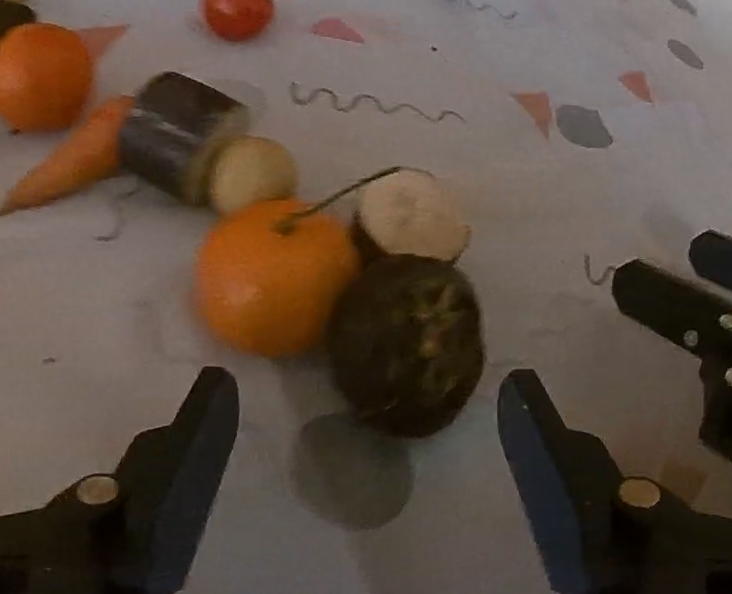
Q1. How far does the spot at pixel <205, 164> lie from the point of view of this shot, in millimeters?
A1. approx. 153 mm

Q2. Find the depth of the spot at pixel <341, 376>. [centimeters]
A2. approx. 13.2 cm

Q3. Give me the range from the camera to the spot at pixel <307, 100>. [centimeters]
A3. approx. 20.9 cm

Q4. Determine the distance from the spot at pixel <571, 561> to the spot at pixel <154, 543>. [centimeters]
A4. approx. 5.8 cm

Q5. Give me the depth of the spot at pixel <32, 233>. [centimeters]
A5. approx. 14.9 cm

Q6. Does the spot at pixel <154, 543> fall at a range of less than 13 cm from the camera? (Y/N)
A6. Y

